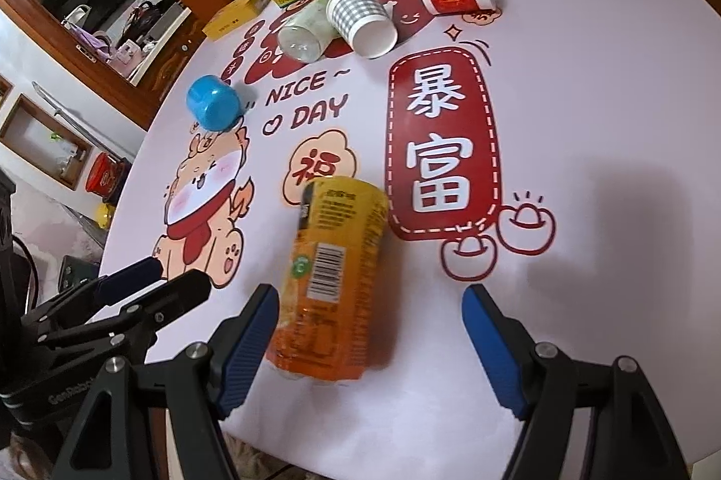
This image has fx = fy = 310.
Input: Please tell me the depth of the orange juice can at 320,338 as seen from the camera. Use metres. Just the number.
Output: 0.154
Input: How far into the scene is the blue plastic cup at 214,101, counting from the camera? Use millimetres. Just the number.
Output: 351
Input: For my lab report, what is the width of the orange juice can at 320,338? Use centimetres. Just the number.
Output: 5.2
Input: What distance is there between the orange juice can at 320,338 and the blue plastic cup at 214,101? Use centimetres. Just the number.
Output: 33.8
